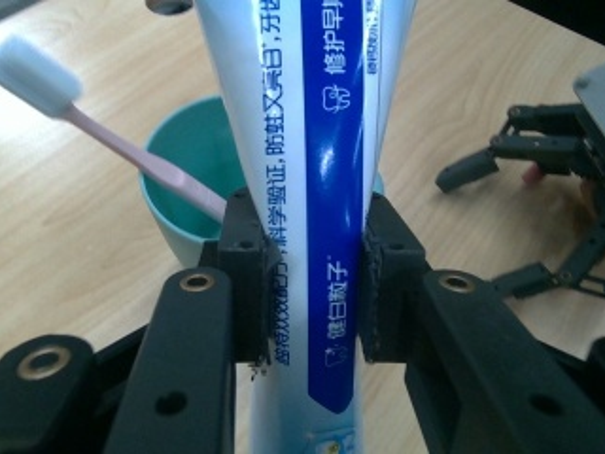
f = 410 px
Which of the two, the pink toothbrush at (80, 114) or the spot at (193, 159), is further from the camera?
the spot at (193, 159)
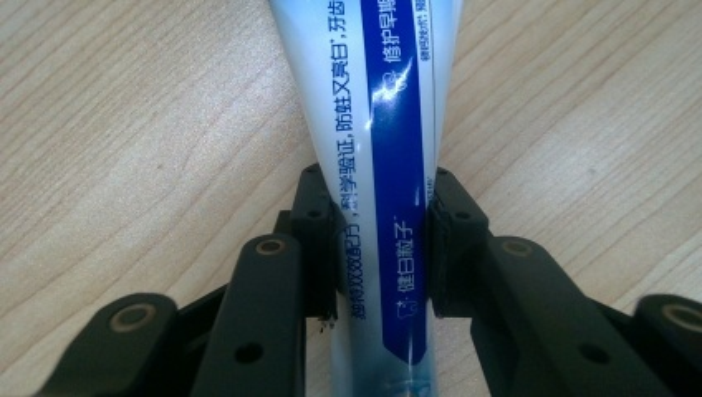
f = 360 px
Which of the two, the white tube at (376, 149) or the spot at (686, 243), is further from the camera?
the spot at (686, 243)
